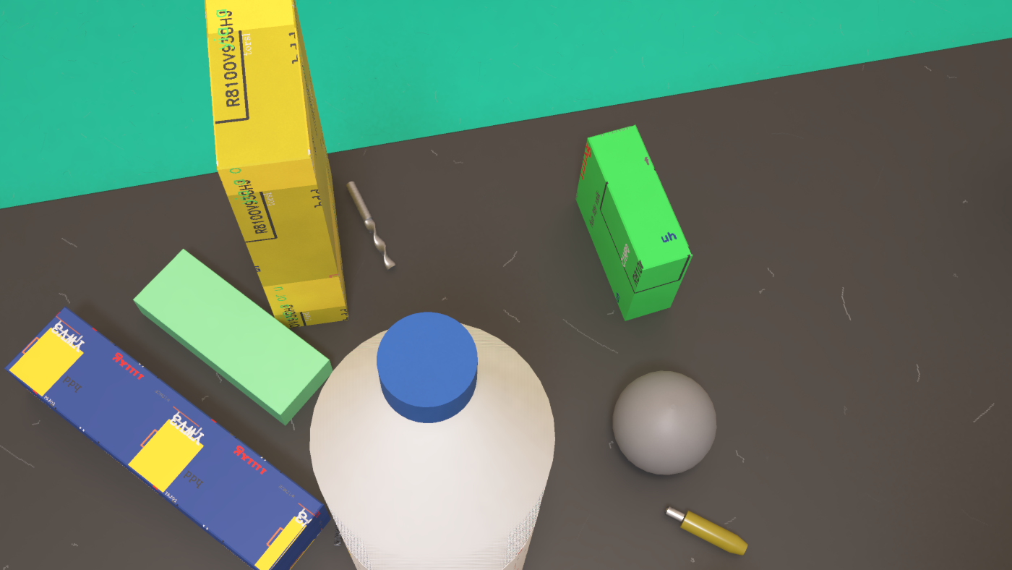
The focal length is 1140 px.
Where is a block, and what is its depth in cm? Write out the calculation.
Pixel: (234, 336)
Edge pixels: (209, 365), (257, 305)
Size in pixels = √((257 − 209)² + (365 − 305)²) = 77 px
Real size ≈ 4.3 cm
Depth = focal length × real size ÷ size in pixels = 1140 × 4.3 ÷ 77 = 63.7 cm
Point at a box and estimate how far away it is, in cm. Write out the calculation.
Pixel: (631, 223)
Edge pixels: (597, 135), (666, 308)
Size in pixels = √((666 − 597)² + (308 − 135)²) = 186 px
Real size ≈ 11.1 cm
Depth = focal length × real size ÷ size in pixels = 1140 × 11.1 ÷ 186 = 68.0 cm
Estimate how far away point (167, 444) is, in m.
0.605
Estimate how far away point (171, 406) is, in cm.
61.3
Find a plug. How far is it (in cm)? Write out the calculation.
Pixel: (708, 531)
Edge pixels: (666, 509), (745, 550)
Size in pixels = √((745 − 666)² + (550 − 509)²) = 89 px
Real size ≈ 4.8 cm
Depth = focal length × real size ÷ size in pixels = 1140 × 4.8 ÷ 89 = 61.5 cm
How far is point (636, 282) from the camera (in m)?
0.634
